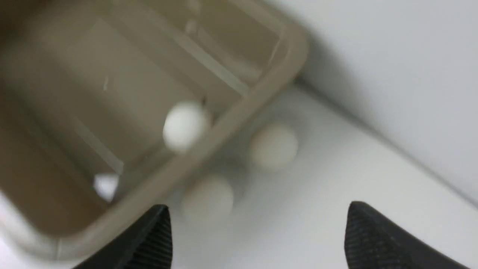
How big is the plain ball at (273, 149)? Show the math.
Real span ≈ 4.2 cm
Edges: (266, 125), (280, 168)
Span in the image = √((280 - 266)² + (168 - 125)²) = 45 px
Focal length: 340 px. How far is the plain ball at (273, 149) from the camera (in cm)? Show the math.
Distance from the camera = focal length × real span / span in the image = 340 × 4.2 / 45 = 31.7 cm
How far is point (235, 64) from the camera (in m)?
0.34
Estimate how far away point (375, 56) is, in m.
0.25
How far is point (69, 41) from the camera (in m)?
0.37
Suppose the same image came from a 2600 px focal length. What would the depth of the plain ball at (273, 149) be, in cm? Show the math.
Distance from the camera = focal length × real span / span in the image = 2600 × 4.2 / 45 = 242.7 cm
